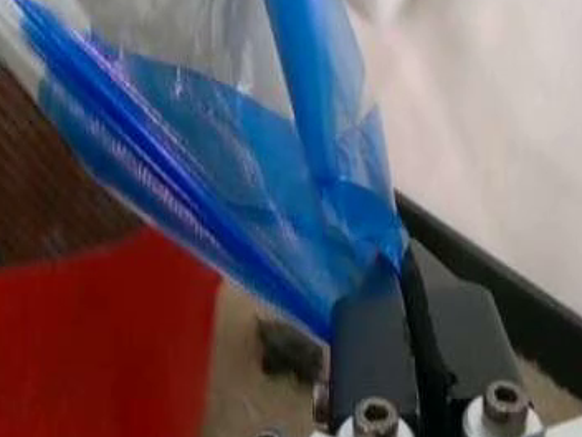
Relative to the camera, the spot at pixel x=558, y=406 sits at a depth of 37 cm.
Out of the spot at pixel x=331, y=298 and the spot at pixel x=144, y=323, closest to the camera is the spot at pixel x=331, y=298.
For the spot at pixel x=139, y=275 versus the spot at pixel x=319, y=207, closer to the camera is the spot at pixel x=319, y=207.
